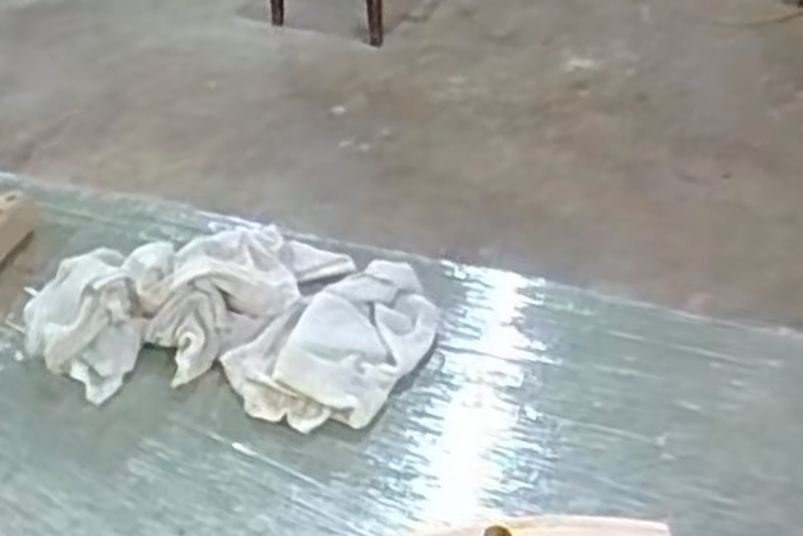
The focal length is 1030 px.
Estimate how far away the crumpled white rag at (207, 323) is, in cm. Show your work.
Edge pixels: (34, 294), (431, 349)
True span ≈ 31.8 cm
Span in pixels = √((431 − 34)² + (349 − 294)²) = 401 px
Depth = focal length × true span ÷ span in pixels = 1030 × 31.8 ÷ 401 = 81.7 cm
